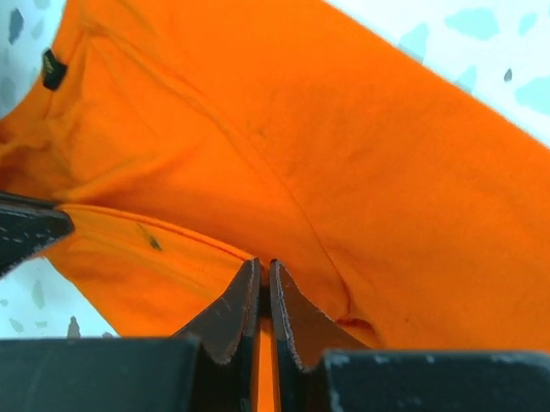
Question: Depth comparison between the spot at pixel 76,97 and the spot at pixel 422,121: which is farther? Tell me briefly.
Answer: The spot at pixel 76,97 is the more distant one.

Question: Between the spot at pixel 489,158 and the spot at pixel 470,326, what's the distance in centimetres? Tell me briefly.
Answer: 7.1 cm or so.

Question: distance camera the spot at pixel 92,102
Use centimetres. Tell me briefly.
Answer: 22.7 cm.

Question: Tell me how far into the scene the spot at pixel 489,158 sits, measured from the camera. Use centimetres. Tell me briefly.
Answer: The depth is 16.4 cm.

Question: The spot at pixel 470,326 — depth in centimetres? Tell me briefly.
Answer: That's 17.4 cm.

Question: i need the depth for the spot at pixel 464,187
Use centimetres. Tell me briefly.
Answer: It's roughly 16.9 cm from the lens.

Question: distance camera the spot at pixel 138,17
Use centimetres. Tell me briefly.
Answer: The spot at pixel 138,17 sits about 19.9 cm away.

